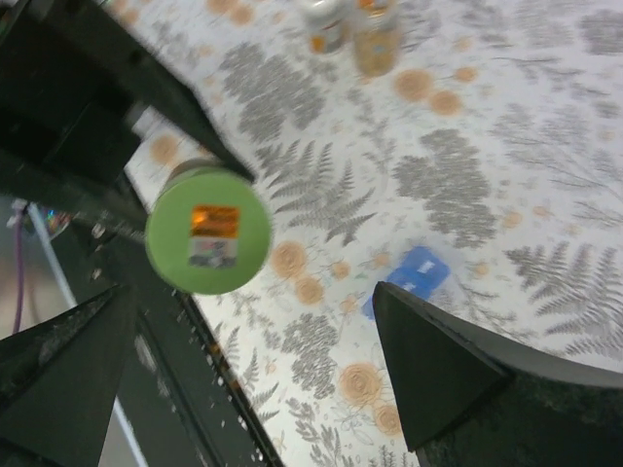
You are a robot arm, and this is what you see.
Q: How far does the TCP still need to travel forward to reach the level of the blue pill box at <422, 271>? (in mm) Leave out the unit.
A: 152
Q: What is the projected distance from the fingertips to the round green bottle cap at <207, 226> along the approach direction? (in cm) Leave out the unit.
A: 2.8
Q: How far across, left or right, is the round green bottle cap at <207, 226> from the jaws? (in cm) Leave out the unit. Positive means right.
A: -1.8
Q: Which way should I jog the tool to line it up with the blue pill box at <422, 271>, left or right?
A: right
